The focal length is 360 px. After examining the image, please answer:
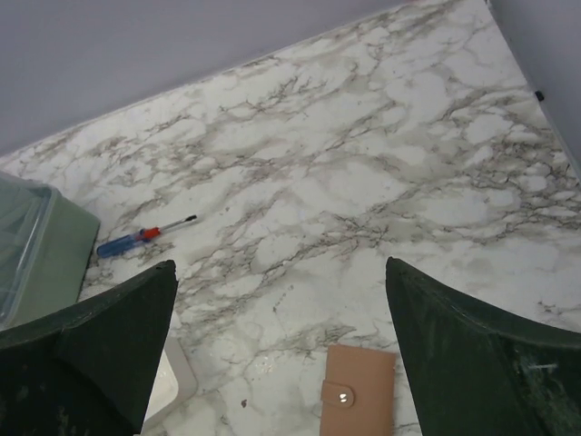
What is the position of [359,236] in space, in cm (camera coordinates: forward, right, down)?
(47.8, 8.9, 2.1)

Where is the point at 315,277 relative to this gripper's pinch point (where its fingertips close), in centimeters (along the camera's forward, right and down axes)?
(32.8, 3.5, 5.7)

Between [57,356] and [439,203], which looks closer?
[57,356]

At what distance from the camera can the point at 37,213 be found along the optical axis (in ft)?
1.68

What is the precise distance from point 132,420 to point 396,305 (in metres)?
0.10

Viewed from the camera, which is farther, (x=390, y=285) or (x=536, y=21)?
(x=536, y=21)

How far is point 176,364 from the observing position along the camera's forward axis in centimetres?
45.2

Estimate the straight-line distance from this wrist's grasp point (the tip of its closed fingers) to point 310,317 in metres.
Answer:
0.33

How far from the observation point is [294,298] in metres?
0.48

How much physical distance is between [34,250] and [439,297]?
57.8cm

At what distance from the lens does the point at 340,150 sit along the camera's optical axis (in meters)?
0.53

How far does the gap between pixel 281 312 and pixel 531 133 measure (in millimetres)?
400

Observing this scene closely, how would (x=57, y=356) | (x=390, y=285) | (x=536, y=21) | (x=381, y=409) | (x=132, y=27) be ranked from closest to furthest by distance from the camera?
1. (x=57, y=356)
2. (x=390, y=285)
3. (x=381, y=409)
4. (x=536, y=21)
5. (x=132, y=27)

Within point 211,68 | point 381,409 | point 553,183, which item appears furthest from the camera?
point 211,68

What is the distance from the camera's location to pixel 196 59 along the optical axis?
652 millimetres

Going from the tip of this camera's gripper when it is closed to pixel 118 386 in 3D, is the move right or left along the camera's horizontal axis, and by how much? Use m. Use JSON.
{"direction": "left", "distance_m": 0.044}

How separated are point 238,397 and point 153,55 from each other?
578 millimetres

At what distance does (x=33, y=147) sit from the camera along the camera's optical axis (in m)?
0.78

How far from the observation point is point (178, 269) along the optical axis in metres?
0.55

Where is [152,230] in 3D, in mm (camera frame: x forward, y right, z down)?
(569, -226, 16)

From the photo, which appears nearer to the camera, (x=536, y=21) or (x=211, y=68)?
(x=536, y=21)

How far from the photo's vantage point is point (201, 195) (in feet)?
1.92

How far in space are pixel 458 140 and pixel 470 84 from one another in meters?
0.09

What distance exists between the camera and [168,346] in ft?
1.53

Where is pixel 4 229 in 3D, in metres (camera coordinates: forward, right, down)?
(0.473, -0.389, 0.012)

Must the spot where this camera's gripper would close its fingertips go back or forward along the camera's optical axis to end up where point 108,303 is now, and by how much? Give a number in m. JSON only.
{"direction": "back", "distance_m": 0.053}

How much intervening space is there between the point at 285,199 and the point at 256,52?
310mm
